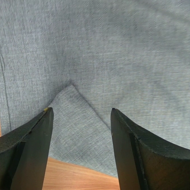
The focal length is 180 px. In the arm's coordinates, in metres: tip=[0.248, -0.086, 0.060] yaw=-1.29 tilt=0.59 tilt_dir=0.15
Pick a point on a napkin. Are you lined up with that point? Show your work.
Napkin: pixel (137, 50)
Where the gripper would land: (77, 94)
Offset right in the image ≈ 0.059 m
Offset up in the image ≈ 0.047 m
Image right, in the arm's axes = (cos(yaw), sin(yaw)) = (cos(-1.29), sin(-1.29)) = (0.277, -0.961)
Image up, in the arm's axes = (-sin(yaw), cos(yaw)) = (0.961, 0.277)
Move = offset right × image right + offset up × image up = 0.059 × (0.277, -0.961) + 0.047 × (0.961, 0.277) = (0.062, -0.044) m
Target = tip + move = (0.248, -0.086) + (0.062, -0.044) = (0.310, -0.130) m
Length of the move = √(0.062² + (-0.044)²) = 0.076 m
Lined up (within 0.02 m)? 0.076 ≥ 0.02, so no
